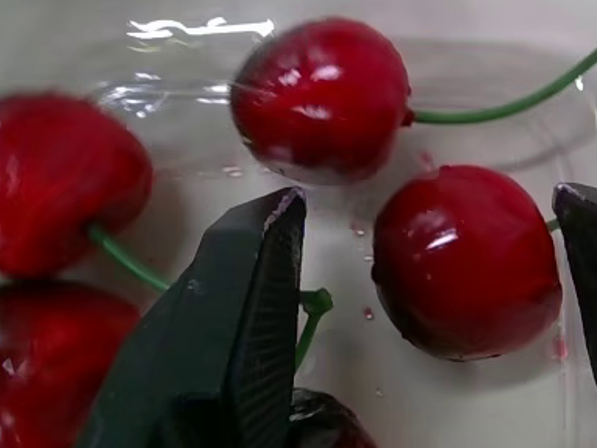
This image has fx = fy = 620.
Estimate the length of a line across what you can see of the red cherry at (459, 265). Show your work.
Actual span ~ 2.9 cm
Endpoints: (380, 299), (547, 229)
Span in pixels = sqrt((547 - 380)**2 + (299 - 229)**2) = 181 px
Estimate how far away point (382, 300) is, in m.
0.101
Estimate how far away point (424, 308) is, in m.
0.091
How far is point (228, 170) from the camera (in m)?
0.115
